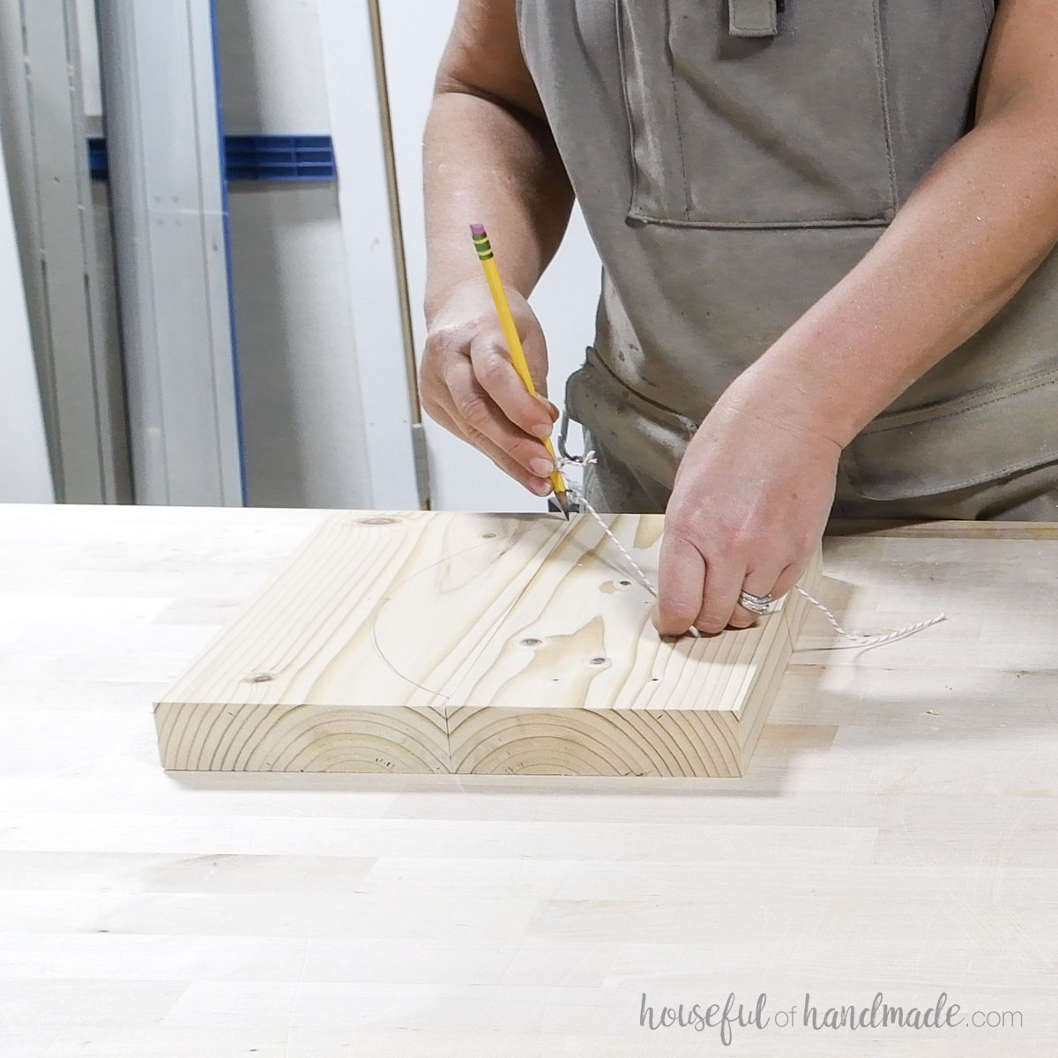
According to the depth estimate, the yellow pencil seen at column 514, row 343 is one hundred fourteen centimetres from the camera.
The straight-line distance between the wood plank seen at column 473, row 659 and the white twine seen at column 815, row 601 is twenty centimetres.
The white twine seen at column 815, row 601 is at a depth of one hundred eight centimetres.
